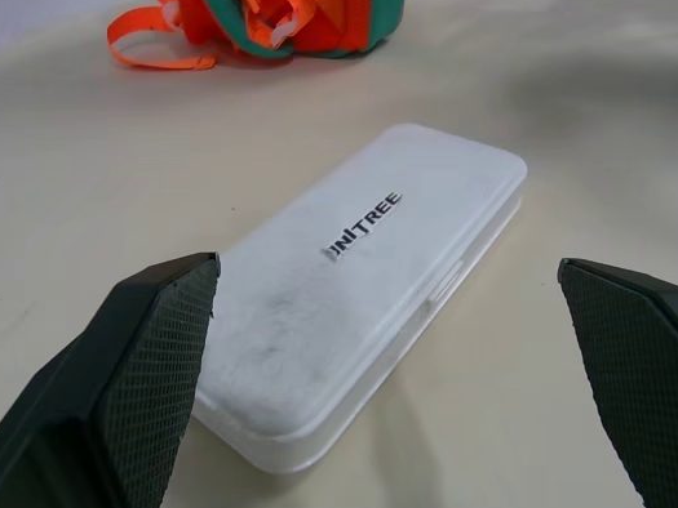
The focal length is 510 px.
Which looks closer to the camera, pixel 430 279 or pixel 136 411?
pixel 136 411

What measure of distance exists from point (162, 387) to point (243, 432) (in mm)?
78

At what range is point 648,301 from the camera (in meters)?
0.073

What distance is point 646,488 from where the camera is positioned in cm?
7.4

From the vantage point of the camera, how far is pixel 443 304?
0.201 metres

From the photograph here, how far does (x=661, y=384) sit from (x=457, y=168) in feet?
0.560

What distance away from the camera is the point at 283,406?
14.5 cm

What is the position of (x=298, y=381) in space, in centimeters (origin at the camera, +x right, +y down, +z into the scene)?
(-1.2, 3.7, 15.0)

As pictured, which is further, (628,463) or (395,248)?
(395,248)

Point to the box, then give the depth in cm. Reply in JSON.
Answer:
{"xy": [363, 276], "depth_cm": 18.1}

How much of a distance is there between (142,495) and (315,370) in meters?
0.086

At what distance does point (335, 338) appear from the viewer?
161 mm

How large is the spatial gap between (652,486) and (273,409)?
0.097 metres

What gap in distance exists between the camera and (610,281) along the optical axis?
0.276ft

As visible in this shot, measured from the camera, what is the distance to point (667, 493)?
69 millimetres

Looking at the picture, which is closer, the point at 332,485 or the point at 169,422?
the point at 169,422

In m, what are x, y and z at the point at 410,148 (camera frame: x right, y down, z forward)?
(0.035, -0.051, 0.246)

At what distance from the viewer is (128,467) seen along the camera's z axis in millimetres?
65
